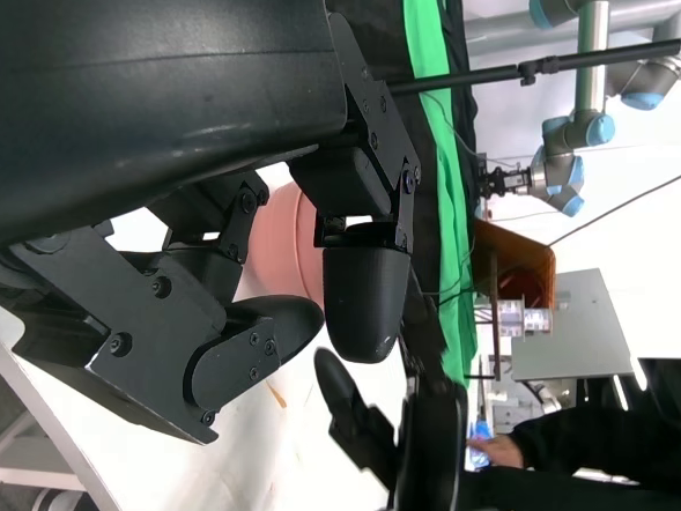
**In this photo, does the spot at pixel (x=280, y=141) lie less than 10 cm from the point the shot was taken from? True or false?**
true

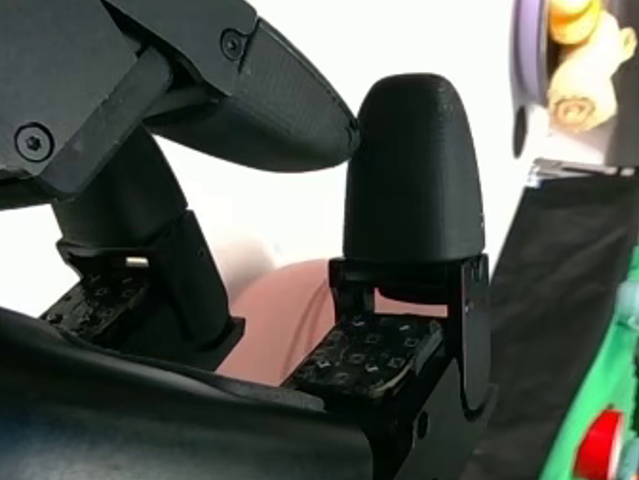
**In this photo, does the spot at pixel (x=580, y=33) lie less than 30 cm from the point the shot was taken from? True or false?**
false

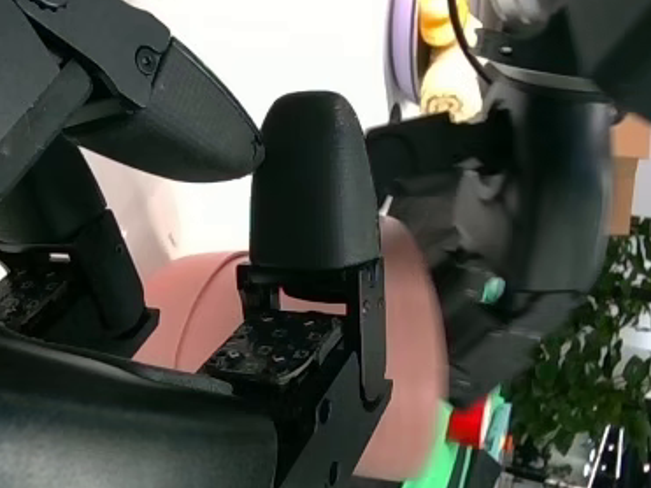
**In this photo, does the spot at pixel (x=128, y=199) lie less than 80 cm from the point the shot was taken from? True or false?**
true

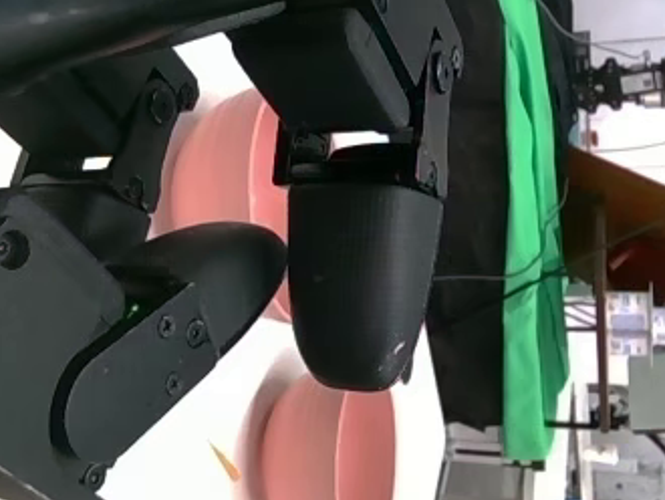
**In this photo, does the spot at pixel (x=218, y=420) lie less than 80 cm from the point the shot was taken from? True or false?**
true

